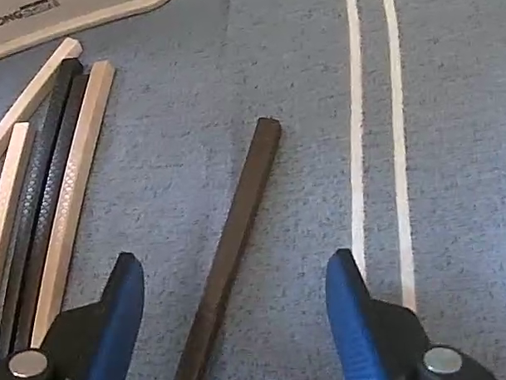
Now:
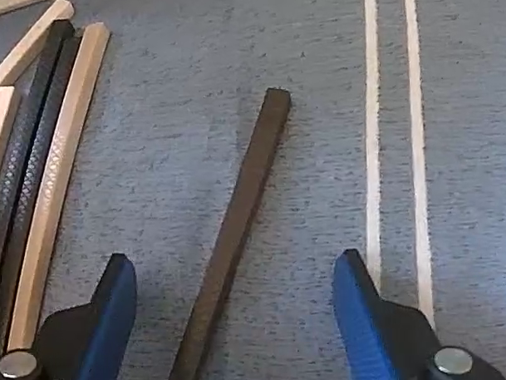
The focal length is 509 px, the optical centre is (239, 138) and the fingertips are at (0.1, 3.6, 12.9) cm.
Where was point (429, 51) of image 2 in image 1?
[413, 75]
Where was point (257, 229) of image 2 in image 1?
[251, 250]
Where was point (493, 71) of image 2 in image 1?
[475, 92]
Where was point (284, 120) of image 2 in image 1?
[275, 147]
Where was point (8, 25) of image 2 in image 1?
[21, 64]
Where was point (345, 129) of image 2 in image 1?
[331, 154]
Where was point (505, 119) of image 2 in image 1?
[487, 137]
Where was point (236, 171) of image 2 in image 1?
[231, 196]
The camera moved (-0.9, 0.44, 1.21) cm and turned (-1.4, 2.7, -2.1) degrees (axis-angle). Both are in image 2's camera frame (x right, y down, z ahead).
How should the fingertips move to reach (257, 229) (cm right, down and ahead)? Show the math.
Same point in image 1: (251, 250)
Lens distortion: small
Corrected for the turn = (251, 250) rotated by (1.4, -2.7, 2.1) degrees = (223, 237)
Shift in x = 223 - 257 = -34 px
Pixels from centre = 223 - 239 = -16 px
Depth = (focal length × move right - pixels from centre × move ahead) / shift = (509 × (-0.9) - (-16) × 1.21) / (-34) = (-458.1 - (-19.36)) / (-34) = -438.74 / (-34) = 12.9 cm
Right of the camera = (x - centre x) × depth / focal length = (257 - 239) × 12.9 / 509 = 0.5 cm
Down from the camera = (y - centre y) × depth / focal length = (229 - 138) × 12.9 / 509 = 2.3 cm
Offset = (right, down, depth) - fingertips = (0.5, 2.3, 12.9) - (0.1, 3.6, 12.9) = (0.4, -1.3, 0.0) cm
Between the fingers? maybe
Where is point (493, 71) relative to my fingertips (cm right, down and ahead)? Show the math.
Same point in image 1: (475, 92)
Lens distortion: too large to triangulate
Estimated depth ≈ 13.9 cm
Right of the camera ≈ 7.6 cm
Down from the camera ≈ -2.0 cm
Offset = (right, down, depth) - fingertips = (7.6, -2.0, 13.9) - (0.1, 3.6, 12.9) = (7.5, -5.6, 1.0) cm
Between the fingers? no
